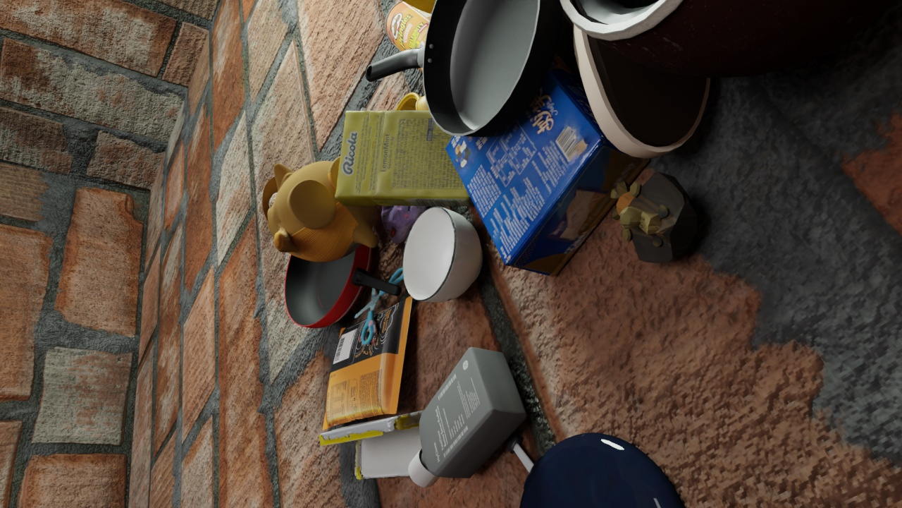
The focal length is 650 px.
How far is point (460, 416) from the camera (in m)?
0.668
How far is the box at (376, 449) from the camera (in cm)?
82.8
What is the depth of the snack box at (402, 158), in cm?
82.2
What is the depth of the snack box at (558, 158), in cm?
66.8
